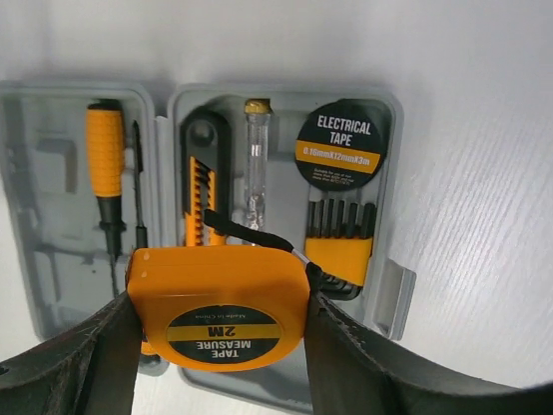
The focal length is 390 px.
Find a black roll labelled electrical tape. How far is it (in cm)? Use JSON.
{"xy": [342, 139], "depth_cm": 19.3}
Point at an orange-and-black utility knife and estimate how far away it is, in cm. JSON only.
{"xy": [206, 130], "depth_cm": 21.4}
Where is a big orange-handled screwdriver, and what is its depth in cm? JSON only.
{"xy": [103, 124], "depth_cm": 23.0}
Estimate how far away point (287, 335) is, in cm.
13.5
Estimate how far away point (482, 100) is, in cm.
18.5
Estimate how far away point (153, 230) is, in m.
0.248
